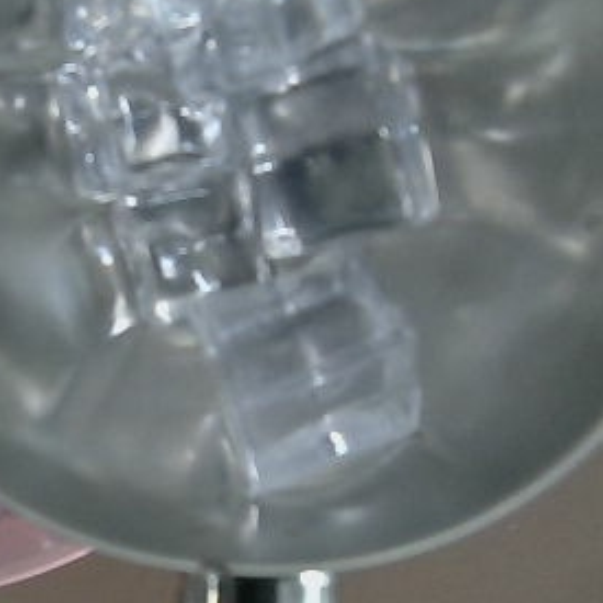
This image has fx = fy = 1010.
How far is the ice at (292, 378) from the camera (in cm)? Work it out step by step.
Actual size ≈ 2.5 cm
Endpoints: (223, 401), (415, 339)
Size in pixels = √((415 − 223)² + (401 − 339)²) = 202 px
Depth = focal length × actual size / size in pixels = 1010 × 2.5 / 202 = 12.5 cm
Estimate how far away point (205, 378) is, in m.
0.137
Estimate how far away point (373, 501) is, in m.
0.115
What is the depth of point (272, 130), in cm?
15.6
